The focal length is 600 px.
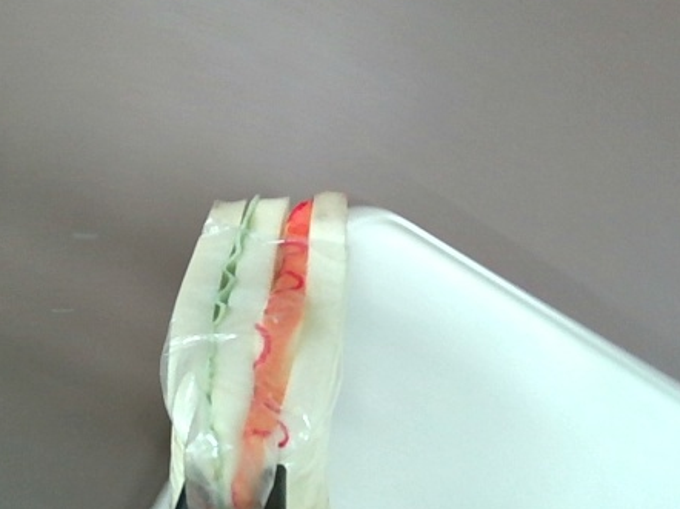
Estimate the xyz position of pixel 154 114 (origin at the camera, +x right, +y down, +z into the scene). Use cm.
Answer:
(-9.2, -6.9, 29.3)

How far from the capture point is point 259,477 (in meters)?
0.134

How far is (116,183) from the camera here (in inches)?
11.68

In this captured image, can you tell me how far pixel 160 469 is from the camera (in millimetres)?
329

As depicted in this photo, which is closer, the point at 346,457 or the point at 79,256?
the point at 79,256

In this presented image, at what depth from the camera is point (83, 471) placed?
32.3 cm

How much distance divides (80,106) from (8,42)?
0.043 meters

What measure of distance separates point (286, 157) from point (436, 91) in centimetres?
8.1

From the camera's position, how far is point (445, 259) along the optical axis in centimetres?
32.4

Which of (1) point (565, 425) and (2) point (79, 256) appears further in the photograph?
(1) point (565, 425)

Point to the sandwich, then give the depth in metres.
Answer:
(257, 374), 0.147 metres

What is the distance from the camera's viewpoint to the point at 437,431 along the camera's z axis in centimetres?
34.3

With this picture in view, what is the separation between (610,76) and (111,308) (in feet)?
0.925

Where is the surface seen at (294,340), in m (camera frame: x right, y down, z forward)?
(-0.012, 0.023, 0.157)

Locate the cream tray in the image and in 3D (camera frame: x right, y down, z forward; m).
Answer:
(525, 437), at (0.108, 0.107, 0.351)

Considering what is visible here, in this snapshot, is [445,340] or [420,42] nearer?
[420,42]

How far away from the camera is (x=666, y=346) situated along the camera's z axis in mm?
353

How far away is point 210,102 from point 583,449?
289mm

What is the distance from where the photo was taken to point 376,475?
0.344m
